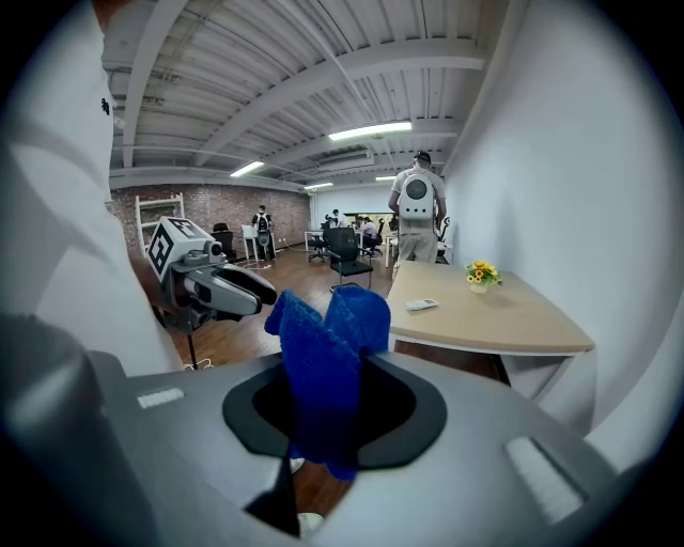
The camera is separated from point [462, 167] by 2.12m.
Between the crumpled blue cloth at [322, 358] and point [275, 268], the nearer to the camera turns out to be the crumpled blue cloth at [322, 358].
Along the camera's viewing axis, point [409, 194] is 1.31m out.
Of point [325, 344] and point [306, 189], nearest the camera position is point [325, 344].
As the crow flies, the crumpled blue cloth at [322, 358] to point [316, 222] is 5.94m.
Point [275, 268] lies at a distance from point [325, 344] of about 3.71m.
